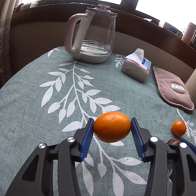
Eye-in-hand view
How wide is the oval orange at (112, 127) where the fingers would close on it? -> ~4.3 cm
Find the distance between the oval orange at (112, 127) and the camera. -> ~10.3 cm
